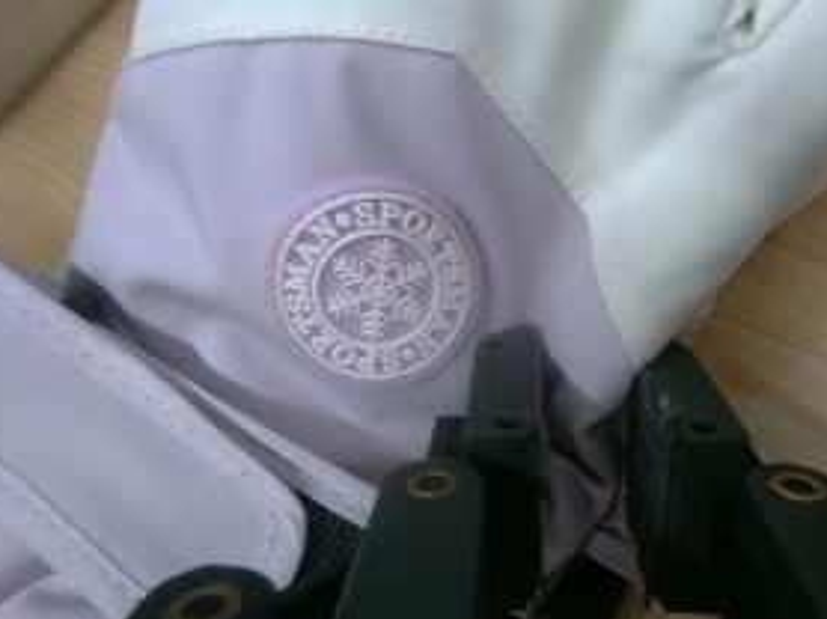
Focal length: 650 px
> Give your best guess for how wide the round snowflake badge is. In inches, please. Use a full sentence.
In reality, the round snowflake badge is 1.1 inches wide.
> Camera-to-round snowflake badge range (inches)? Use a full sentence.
From the viewpoint of this photo, the round snowflake badge is 3.6 inches away.
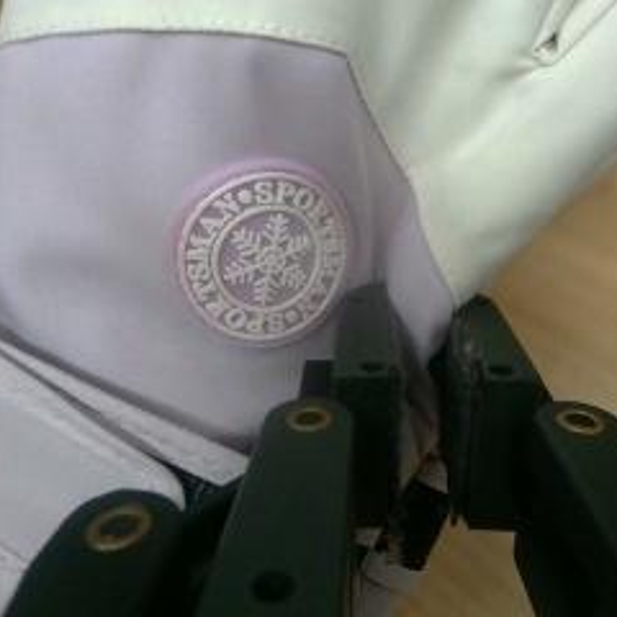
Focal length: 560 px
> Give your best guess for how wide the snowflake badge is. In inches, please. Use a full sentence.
In reality, the snowflake badge is 1.0 inches wide.
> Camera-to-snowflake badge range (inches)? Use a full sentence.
From the viewpoint of this photo, the snowflake badge is 3.4 inches away.
